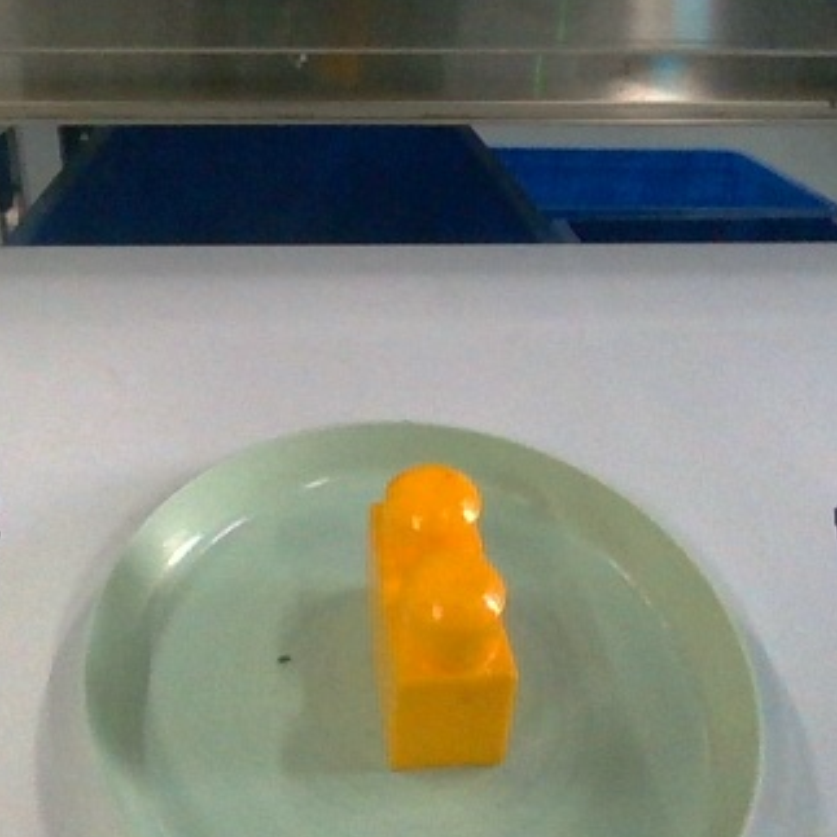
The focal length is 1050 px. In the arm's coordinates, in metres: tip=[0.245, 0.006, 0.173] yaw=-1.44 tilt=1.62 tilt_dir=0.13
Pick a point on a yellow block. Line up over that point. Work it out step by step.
Yellow block: pixel (441, 620)
Going straight down, the gripper lands: below the image
Offset right in the image ≈ 0.022 m
Offset up in the image ≈ 0.109 m
Image right, in the arm's axes = (cos(yaw), sin(yaw)) = (cos(-1.44), sin(-1.44)) = (0.130, -0.991)
Image up, in the arm's axes = (-sin(yaw), cos(yaw)) = (0.991, 0.130)
Move = offset right × image right + offset up × image up = 0.022 × (0.130, -0.991) + 0.109 × (0.991, 0.130) = (0.111, -0.008) m
Goal = tip + move = (0.245, 0.006) + (0.111, -0.008) = (0.356, -0.002) m
Distance to move = √(0.111² + (-0.008)²) = 0.111 m
Already lined up (within 0.02 m)? 0.111 ≥ 0.02, so no
